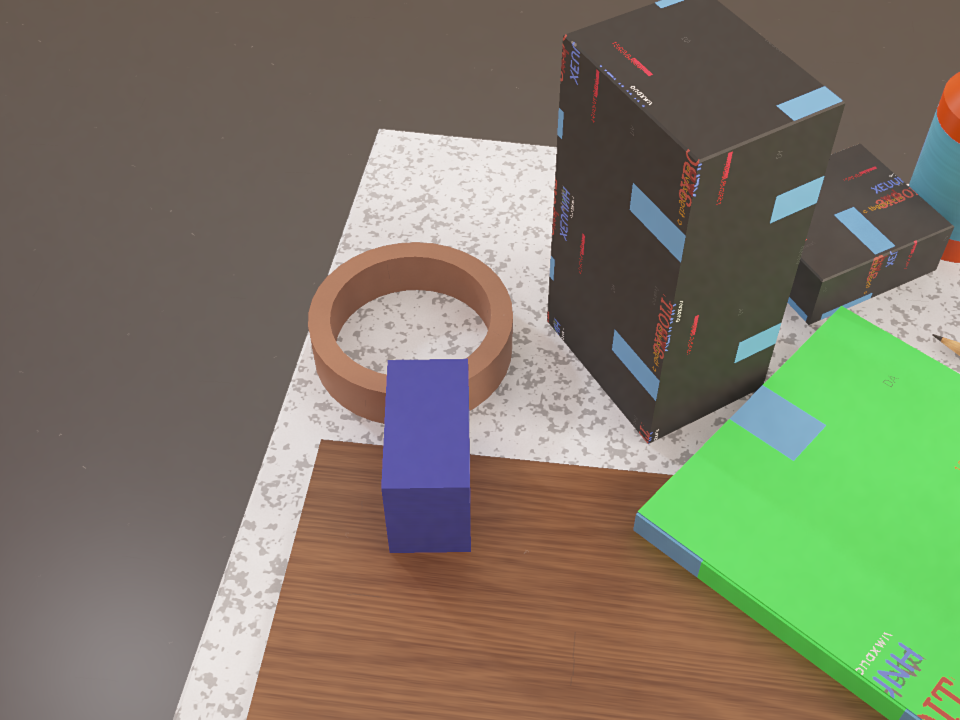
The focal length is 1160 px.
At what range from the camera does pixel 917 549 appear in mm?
472

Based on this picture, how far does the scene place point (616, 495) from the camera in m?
0.506

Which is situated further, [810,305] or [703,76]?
[810,305]

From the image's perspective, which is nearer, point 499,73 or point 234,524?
point 234,524

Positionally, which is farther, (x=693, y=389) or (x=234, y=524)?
(x=234, y=524)

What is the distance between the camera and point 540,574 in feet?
1.580

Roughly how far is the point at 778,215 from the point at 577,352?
13.8 cm

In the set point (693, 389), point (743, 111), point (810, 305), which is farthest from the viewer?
point (810, 305)

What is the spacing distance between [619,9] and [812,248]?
149.1cm

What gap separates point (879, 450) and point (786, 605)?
9.1 centimetres

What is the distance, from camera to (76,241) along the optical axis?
160.1 centimetres

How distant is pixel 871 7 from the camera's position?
6.398ft

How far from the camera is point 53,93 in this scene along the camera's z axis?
1.814m

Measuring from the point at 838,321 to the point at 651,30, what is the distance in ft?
0.603

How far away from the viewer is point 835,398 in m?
0.523

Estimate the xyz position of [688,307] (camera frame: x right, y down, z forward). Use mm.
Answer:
(83, -21, 461)

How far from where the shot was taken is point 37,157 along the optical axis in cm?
171.6

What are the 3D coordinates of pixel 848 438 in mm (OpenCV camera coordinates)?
(162, 34, 508)

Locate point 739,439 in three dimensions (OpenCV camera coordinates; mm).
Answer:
(114, 35, 508)

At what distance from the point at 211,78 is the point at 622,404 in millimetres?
1468

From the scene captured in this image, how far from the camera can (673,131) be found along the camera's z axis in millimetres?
409

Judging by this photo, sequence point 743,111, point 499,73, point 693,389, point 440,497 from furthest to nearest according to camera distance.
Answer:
point 499,73 > point 693,389 > point 440,497 > point 743,111

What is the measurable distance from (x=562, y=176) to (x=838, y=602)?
0.681 feet
